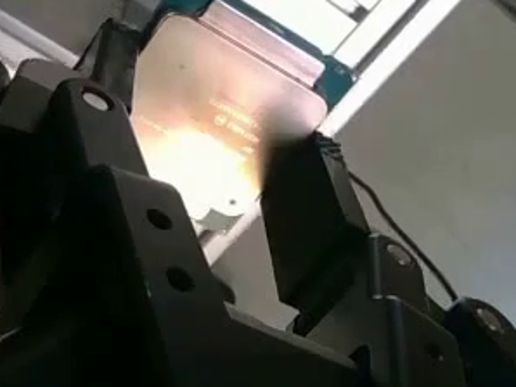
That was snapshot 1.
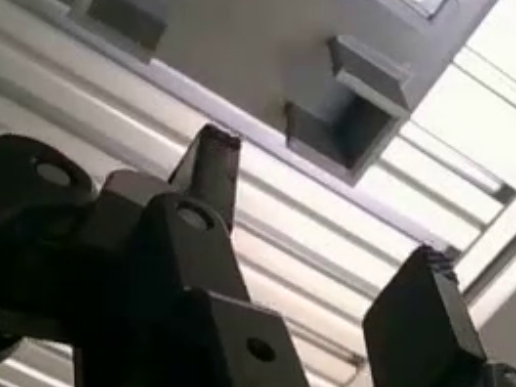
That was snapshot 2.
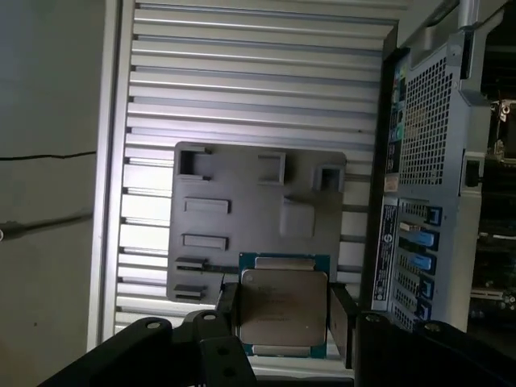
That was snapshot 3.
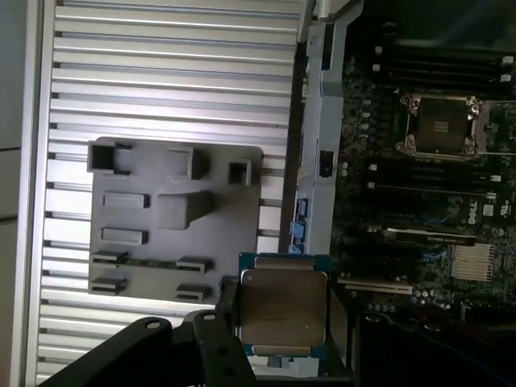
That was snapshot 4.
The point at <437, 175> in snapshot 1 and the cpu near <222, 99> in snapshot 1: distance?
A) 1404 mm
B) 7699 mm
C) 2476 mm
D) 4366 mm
A
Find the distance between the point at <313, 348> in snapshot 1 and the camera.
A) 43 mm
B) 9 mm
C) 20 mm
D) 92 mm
D
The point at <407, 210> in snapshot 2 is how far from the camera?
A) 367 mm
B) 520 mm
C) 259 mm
A
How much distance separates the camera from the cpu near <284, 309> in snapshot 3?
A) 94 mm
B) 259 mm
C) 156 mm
C
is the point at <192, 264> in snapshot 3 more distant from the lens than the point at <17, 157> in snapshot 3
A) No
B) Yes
A
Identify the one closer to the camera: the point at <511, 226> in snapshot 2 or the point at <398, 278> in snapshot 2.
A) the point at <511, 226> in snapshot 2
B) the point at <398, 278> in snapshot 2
B
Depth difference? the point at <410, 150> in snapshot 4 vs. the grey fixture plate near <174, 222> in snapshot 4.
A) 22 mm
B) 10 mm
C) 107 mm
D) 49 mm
C
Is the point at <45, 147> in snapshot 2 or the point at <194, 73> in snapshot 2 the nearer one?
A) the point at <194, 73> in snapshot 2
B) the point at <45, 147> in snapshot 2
B
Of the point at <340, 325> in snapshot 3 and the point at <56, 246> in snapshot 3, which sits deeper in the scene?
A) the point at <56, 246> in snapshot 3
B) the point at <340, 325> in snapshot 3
A
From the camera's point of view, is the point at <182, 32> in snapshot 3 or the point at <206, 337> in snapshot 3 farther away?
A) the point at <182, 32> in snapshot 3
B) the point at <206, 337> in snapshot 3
A
